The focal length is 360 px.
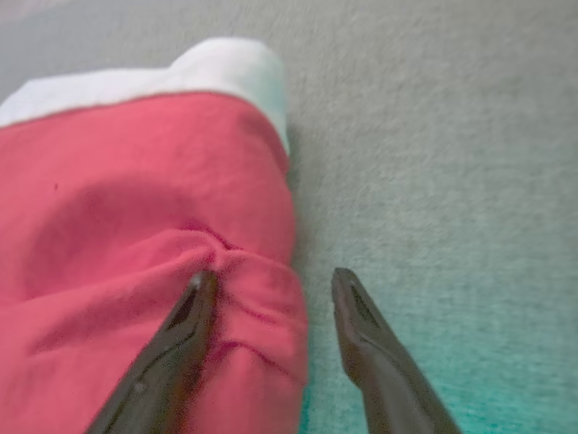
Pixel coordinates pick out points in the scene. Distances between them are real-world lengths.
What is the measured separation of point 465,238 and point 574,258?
32mm

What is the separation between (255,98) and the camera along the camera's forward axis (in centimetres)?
13.2

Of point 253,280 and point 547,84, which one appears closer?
point 253,280

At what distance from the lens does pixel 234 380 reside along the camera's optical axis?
0.09 meters

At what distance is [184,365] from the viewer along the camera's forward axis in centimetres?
8.0

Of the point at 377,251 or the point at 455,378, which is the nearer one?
the point at 455,378

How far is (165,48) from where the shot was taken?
0.819 ft

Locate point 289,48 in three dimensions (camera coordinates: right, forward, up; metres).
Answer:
(0.000, 0.205, 0.096)

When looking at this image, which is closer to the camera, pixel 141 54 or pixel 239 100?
pixel 239 100

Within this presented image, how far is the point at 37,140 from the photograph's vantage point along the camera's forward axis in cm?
13.6

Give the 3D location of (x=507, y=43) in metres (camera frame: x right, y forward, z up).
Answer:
(0.097, 0.164, 0.077)

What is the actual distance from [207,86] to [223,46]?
1.00 inches

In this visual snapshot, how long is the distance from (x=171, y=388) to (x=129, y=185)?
2.55 inches

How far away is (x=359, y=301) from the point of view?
0.10 m

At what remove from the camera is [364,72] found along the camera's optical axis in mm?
179

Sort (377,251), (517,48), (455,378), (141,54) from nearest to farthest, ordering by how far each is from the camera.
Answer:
(455,378) → (377,251) → (517,48) → (141,54)

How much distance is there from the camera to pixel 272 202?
0.12 metres

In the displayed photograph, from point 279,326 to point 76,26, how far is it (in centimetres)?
36.8

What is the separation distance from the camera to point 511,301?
0.12 meters

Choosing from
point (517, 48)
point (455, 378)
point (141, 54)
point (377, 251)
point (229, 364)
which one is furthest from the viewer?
point (141, 54)

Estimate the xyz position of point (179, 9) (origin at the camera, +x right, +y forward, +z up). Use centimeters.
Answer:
(-8.5, 27.7, 16.3)

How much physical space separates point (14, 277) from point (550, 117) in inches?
7.93

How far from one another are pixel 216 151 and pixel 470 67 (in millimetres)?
122
